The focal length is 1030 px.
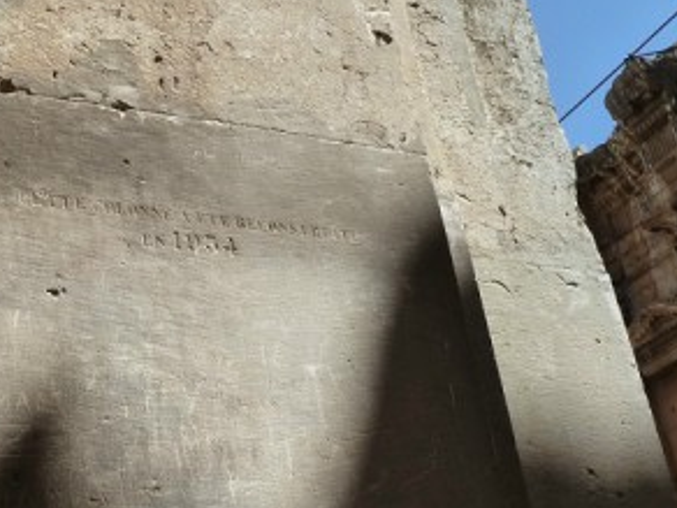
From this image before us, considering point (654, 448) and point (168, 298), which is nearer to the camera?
point (168, 298)

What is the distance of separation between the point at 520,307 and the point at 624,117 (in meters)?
14.8

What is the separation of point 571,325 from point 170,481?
4.38 ft

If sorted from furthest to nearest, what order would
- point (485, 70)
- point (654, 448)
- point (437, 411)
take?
point (485, 70) → point (654, 448) → point (437, 411)

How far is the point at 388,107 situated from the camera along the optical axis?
2853 mm

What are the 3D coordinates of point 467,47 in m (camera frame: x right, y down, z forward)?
(0.41, -0.67, 3.41)

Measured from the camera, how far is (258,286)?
2.38 meters

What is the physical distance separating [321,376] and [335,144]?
0.67 m

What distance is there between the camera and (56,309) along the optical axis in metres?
2.13

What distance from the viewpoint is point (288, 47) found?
2.81 m

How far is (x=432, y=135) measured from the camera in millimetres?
3060

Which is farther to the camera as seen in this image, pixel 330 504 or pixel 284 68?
pixel 284 68

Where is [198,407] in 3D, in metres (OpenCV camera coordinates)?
(-0.30, 0.33, 2.17)

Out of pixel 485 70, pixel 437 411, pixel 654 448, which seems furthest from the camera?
pixel 485 70

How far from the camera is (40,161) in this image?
2290 mm

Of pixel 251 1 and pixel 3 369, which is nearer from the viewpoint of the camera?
pixel 3 369

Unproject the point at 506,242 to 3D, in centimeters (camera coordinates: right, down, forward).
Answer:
(47, -3, 302)

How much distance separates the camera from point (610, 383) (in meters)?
2.91

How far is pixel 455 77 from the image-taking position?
10.8 feet

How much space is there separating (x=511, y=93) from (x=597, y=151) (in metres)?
14.7

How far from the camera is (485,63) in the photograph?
342cm

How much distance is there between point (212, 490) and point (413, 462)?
481 mm

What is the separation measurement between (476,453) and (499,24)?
1712 millimetres
